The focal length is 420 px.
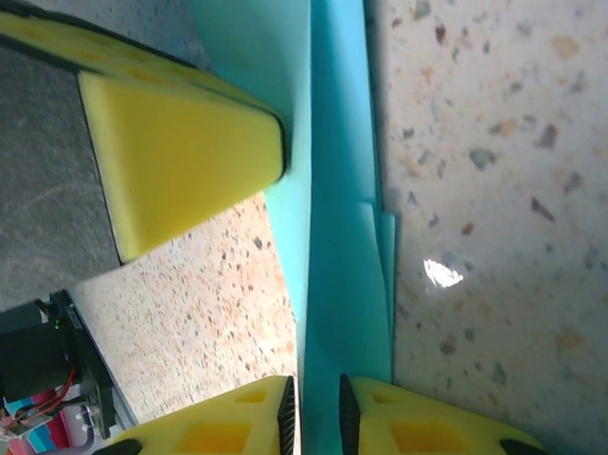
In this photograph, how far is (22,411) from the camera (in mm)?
362

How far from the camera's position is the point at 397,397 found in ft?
0.246

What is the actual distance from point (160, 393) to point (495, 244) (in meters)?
0.213

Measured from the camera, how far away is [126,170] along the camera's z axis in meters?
0.074

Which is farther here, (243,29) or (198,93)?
(243,29)

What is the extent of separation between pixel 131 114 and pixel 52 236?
0.095 ft

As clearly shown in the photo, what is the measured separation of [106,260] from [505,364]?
0.246 feet

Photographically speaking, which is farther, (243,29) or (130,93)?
(243,29)

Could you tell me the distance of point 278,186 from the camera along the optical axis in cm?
10.1

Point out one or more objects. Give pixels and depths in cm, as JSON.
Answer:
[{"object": "folded paper", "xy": [342, 249], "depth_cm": 8.8}]

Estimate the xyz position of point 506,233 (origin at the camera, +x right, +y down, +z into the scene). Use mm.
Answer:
(31, 1, 63)

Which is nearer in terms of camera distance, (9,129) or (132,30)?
(9,129)

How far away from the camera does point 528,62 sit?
0.057 metres

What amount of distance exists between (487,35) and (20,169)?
81 mm

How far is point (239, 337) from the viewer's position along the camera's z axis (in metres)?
0.140

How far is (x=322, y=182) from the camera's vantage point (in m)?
0.089

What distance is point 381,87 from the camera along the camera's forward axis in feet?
0.254

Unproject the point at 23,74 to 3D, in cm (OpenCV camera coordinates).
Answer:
(-4.5, -2.5, 6.8)
